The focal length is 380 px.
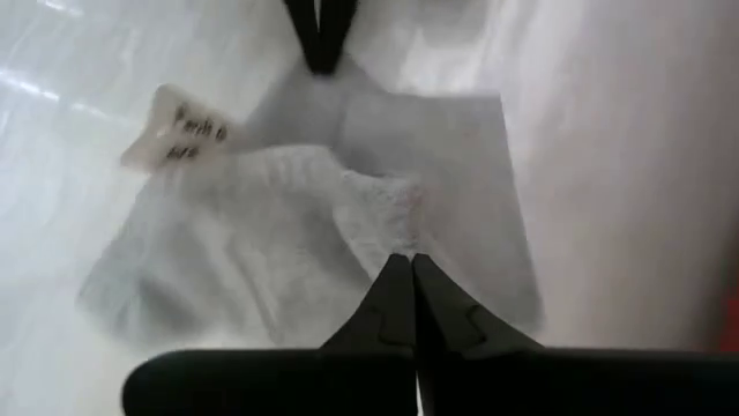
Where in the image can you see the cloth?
(390, 227)

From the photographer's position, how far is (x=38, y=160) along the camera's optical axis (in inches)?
7.01

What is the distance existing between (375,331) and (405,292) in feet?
0.057

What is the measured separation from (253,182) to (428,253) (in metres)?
0.096

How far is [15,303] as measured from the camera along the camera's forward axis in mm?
177

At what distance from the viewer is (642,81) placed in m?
0.205

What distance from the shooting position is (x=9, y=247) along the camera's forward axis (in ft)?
0.581

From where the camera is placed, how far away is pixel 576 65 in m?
0.202

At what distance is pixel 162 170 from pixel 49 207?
5.6 cm

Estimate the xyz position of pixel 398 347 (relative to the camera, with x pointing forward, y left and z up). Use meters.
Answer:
(0.058, -0.005, -0.021)

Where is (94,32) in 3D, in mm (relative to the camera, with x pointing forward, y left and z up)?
(180, 134, 86)

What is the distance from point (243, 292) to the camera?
18.6 centimetres

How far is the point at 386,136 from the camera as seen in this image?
0.194m

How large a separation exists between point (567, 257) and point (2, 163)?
28.9 cm

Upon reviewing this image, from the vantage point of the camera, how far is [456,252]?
197 millimetres
